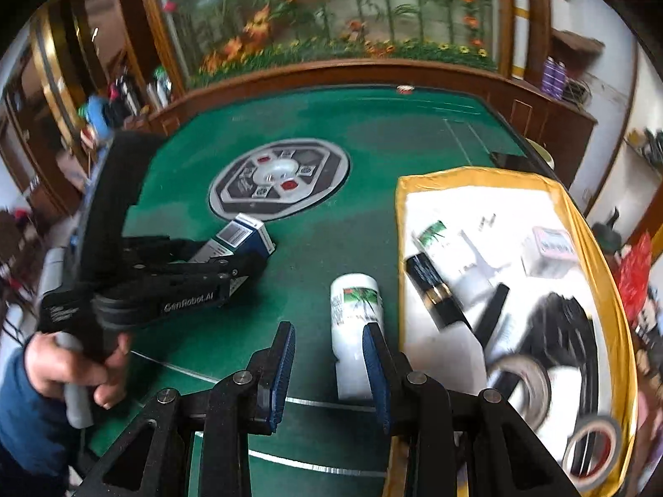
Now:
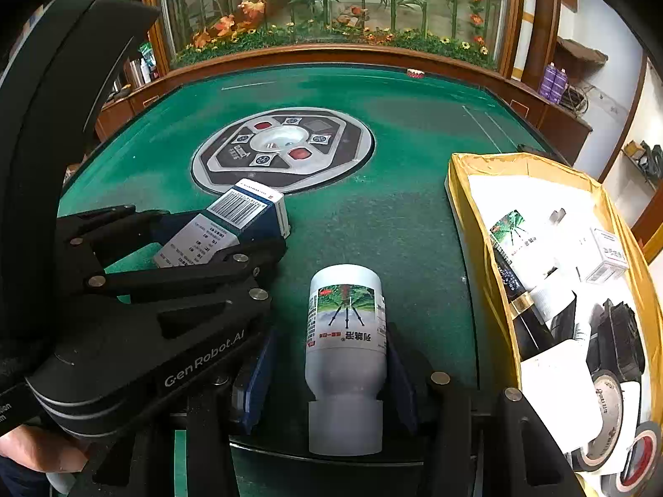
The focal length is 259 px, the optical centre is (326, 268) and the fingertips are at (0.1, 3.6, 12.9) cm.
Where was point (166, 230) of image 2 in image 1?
[189, 251]
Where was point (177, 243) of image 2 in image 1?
[197, 259]
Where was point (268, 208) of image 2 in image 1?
[253, 233]
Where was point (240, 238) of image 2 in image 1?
[234, 253]
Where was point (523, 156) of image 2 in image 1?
[465, 169]
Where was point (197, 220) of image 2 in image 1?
[209, 243]
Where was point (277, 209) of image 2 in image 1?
[260, 233]
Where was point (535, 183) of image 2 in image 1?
[482, 191]
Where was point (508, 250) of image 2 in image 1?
[430, 253]
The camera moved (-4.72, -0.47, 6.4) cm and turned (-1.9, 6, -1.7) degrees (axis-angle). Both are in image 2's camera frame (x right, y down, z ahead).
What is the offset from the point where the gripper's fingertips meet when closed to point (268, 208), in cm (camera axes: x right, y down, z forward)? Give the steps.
Match in image 1: (253, 233)
Lens distortion: small
With the camera's turn undone = (253, 233) rotated by (1.9, -6, 1.7) degrees = (224, 220)
Disparity in x = 224 − 268 = -44 px
Pixels from centre = 224 − 326 = -102 px
Depth = (focal length × move right − pixels from centre × move ahead) / disparity = (259 × (-4.72) − (-102) × 6.4) / (-44) = (-1222.48 − (-652.8)) / (-44) = -569.68 / (-44) = 12.9 cm
Right of the camera ≈ -3.0 cm
Down from the camera ≈ -3.1 cm
Offset = (right, down, depth) − fingertips = (-3.0, -3.1, 12.9) − (0.1, 3.6, 12.9) = (-3.1, -6.7, 0.0) cm
If I closed now, would that point be between the fingertips? no
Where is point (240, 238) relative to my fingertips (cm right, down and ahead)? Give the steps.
Match in image 1: (234, 253)
Lens distortion: too large to triangulate
Depth ≈ 12.4 cm
Right of the camera ≈ -4.3 cm
Down from the camera ≈ -1.5 cm
Offset = (right, down, depth) − fingertips = (-4.3, -1.5, 12.4) − (0.1, 3.6, 12.9) = (-4.4, -5.1, -0.5) cm
If I closed now, would that point be between the fingertips? no
